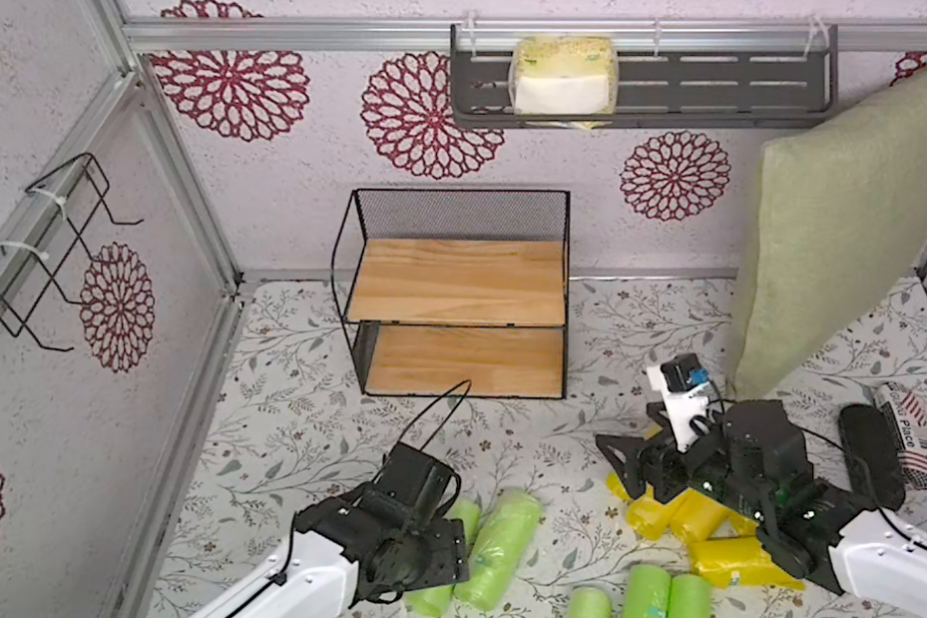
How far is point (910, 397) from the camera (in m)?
1.046
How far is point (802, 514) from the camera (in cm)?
64.8
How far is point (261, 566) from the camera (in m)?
0.553
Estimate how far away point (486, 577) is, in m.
0.875
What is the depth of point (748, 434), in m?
0.643
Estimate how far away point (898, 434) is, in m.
0.999
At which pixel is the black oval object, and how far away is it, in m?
(877, 426), 1.024 m
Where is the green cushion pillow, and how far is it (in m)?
(847, 198), 0.859 m
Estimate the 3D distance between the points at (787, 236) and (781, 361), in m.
0.216
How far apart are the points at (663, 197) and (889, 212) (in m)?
0.369
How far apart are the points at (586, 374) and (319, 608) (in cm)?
62.1
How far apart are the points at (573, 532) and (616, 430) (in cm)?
16.6
